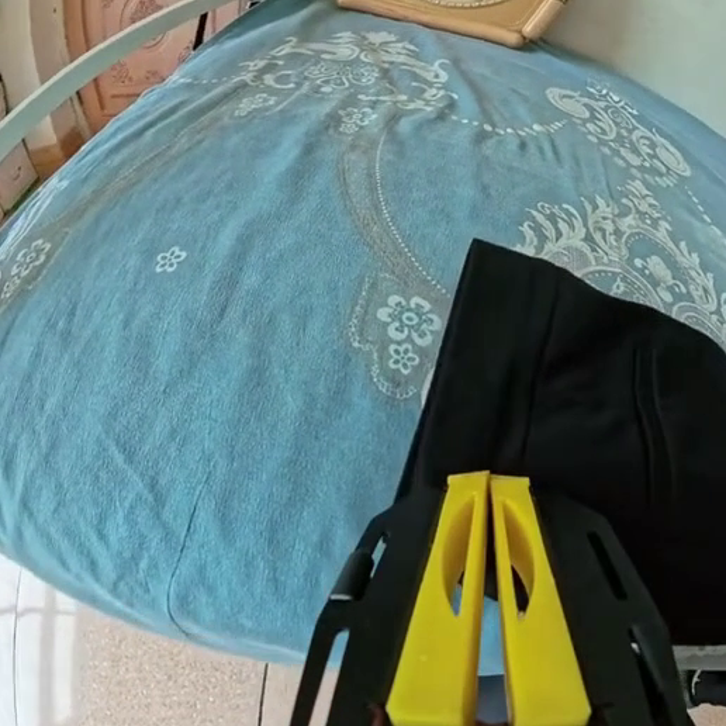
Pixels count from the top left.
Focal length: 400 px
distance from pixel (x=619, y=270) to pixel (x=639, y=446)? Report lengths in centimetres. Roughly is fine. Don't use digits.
eighteen centimetres
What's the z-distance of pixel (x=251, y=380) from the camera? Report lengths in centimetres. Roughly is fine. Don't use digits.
twenty-three centimetres
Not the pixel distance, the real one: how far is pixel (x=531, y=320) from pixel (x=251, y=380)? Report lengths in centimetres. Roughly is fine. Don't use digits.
sixteen centimetres
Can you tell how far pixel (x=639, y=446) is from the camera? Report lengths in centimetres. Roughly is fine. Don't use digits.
nineteen centimetres
